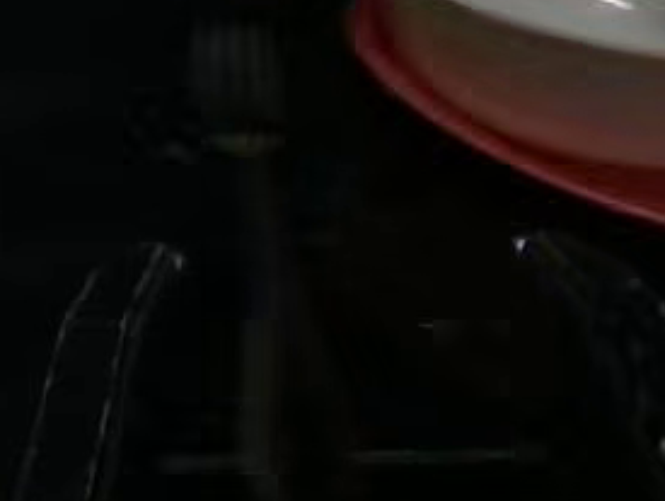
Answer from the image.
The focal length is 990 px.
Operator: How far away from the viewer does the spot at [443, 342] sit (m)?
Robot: 0.222 metres.
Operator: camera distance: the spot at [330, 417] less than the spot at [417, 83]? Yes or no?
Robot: Yes.
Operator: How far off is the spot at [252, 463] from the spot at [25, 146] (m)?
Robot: 0.126 metres.
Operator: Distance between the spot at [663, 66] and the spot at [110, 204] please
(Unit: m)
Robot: 0.141 metres.
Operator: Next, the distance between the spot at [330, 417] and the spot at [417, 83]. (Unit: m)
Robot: 0.124 metres.
